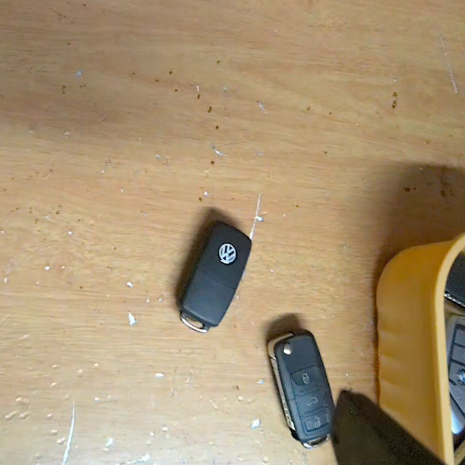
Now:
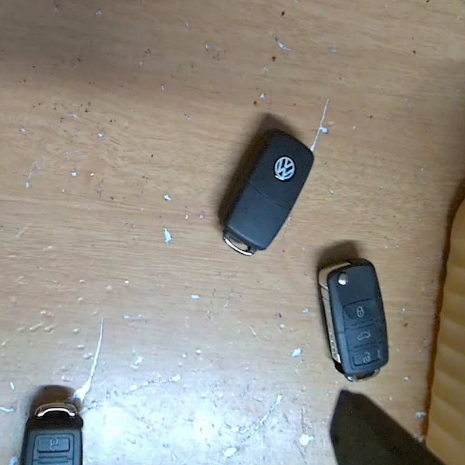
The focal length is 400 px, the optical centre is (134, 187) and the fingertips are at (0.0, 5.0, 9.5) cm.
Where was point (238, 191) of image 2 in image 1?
[190, 275]
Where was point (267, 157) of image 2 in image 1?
[212, 244]
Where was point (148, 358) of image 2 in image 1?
[119, 439]
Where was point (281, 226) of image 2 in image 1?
[230, 304]
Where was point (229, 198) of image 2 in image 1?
[183, 281]
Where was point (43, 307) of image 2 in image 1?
[18, 395]
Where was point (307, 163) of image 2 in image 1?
[246, 248]
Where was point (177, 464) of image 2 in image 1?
out of view
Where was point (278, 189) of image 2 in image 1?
[224, 271]
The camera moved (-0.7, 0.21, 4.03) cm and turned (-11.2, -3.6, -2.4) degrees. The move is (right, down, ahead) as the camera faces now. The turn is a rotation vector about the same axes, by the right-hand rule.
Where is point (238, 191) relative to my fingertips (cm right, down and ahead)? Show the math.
Same point in image 1: (190, 275)
Lens distortion: small
Without the rotation = (190, 275) rotated by (11.2, 3.6, 2.4) degrees = (212, 199)
Disparity in x = 212 - 238 = -26 px
Pixels from centre = 212 - 134 = 78 px
Depth = (focal length × move right - pixels from centre × move ahead) / disparity = (400 × (-0.7) - 78 × 4.03) / (-26) = (-280 - 314.34) / (-26) = -594.34 / (-26) = 22.9 cm
Right of the camera = (x - centre x) × depth / focal length = (238 - 134) × 22.9 / 400 = 6.0 cm
Down from the camera = (y - centre y) × depth / focal length = (191 - 187) × 22.9 / 400 = 0.2 cm
From the fingertips = (right, down, depth) - fingertips = (6.0, 0.2, 22.9) - (0.0, 5.0, 9.5) = (6.0, -4.8, 13.4) cm
Between the fingers? no
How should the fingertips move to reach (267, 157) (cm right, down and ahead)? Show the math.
Same point in image 1: (212, 244)
Lens distortion: small
Without the rotation = (212, 244) rotated by (11.2, 3.6, 2.4) degrees = (237, 169)
Disparity in x = 237 - 267 = -30 px
Pixels from centre = 237 - 134 = 103 px
Depth = (focal length × move right - pixels from centre × move ahead) / disparity = (400 × (-0.7) - 103 × 4.03) / (-30) = (-280 - 415.09) / (-30) = -695.09 / (-30) = 23.2 cm
Right of the camera = (x - centre x) × depth / focal length = (267 - 134) × 23.2 / 400 = 7.7 cm
Down from the camera = (y - centre y) × depth / focal length = (157 - 187) × 23.2 / 400 = -1.7 cm
From the fingertips = (right, down, depth) - fingertips = (7.7, -1.7, 23.2) - (0.0, 5.0, 9.5) = (7.7, -6.7, 13.7) cm
Between the fingers? no
